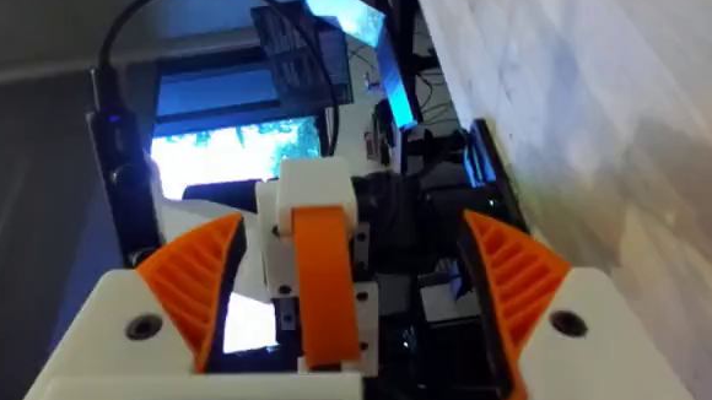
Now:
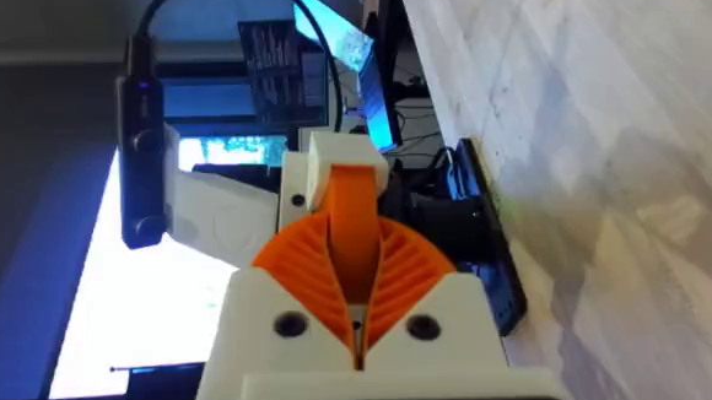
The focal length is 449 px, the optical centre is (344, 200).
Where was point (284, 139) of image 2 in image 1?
[313, 119]
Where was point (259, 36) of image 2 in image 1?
[274, 20]
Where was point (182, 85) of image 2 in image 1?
[205, 77]
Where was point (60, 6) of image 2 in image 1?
[81, 13]
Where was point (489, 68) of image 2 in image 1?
[496, 42]
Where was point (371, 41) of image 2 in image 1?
[382, 16]
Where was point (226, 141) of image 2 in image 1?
[259, 125]
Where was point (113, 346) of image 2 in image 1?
hidden
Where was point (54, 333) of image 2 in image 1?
hidden
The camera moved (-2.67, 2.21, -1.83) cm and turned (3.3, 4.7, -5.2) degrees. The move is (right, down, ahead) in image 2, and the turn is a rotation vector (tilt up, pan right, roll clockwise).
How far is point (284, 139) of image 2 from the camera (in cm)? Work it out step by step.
Match in image 1: (313, 119)
Lens distortion: small
With the camera's turn undone = (313, 119) rotated by (-3.3, -4.7, 5.2) degrees = (283, 141)
Disparity in y = 141 − 139 = 2 px, too small to triangulate
Depth ≈ 317.1 cm
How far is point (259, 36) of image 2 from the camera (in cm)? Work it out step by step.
Match in image 1: (274, 20)
Lens distortion: small
With the camera's turn undone = (274, 20) rotated by (-3.3, -4.7, 5.2) degrees = (253, 40)
Disparity in x = 253 − 259 = -6 px, too small to triangulate
Depth ≈ 169.5 cm
